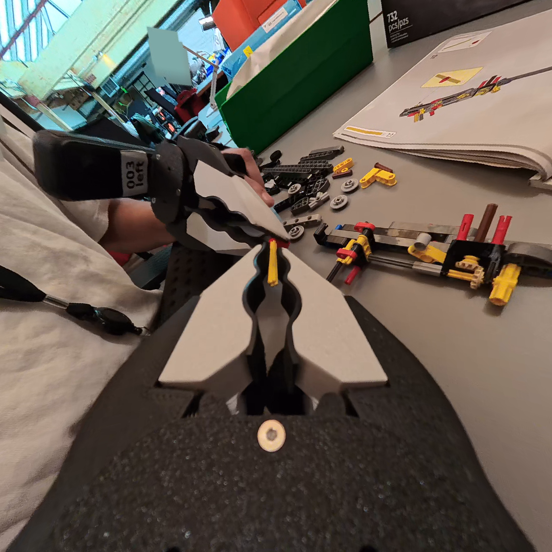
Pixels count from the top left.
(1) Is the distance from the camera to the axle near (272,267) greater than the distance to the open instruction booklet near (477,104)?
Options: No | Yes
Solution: No
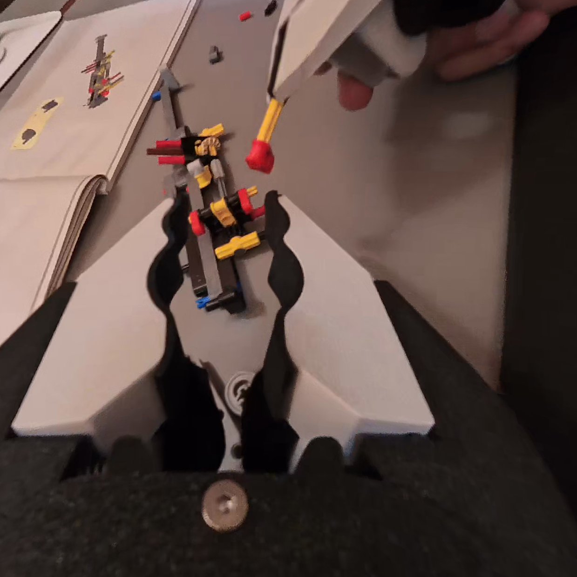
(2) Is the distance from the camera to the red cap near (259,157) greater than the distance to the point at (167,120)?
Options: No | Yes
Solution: No
